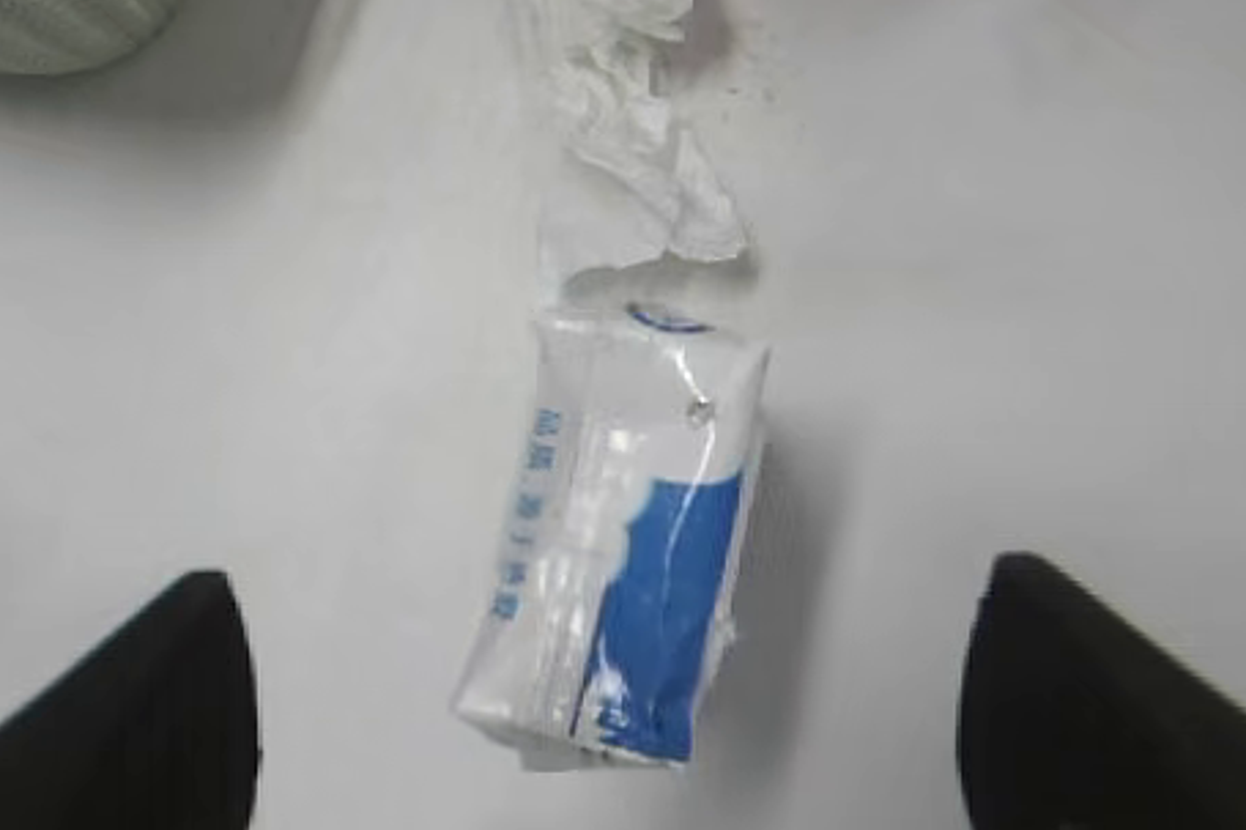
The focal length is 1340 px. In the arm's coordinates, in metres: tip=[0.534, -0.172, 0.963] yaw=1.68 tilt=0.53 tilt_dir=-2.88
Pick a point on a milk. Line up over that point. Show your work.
Milk: at (617, 541)
Spot straight below the gripper: (650, 615)
Gap right in the image: about -0.005 m
Gap up in the image: about 0.011 m
Image right, in the arm's axes = (cos(yaw), sin(yaw)) = (cos(1.68), sin(1.68)) = (-0.109, 0.994)
Image up, in the arm's axes = (-sin(yaw), cos(yaw)) = (-0.994, -0.109)
Move = gap right * image right + gap up * image up = -0.005 * (-0.109, 0.994) + 0.011 * (-0.994, -0.109) = (-0.010, -0.006) m
New position = tip + move = (0.534, -0.172) + (-0.010, -0.006) = (0.524, -0.178) m
Length of the move = sqrt((-0.010)^2 + (-0.006)^2) = 0.012 m
Lined up before moving (within 0.02 m)? 0.012 < 0.02, so yes
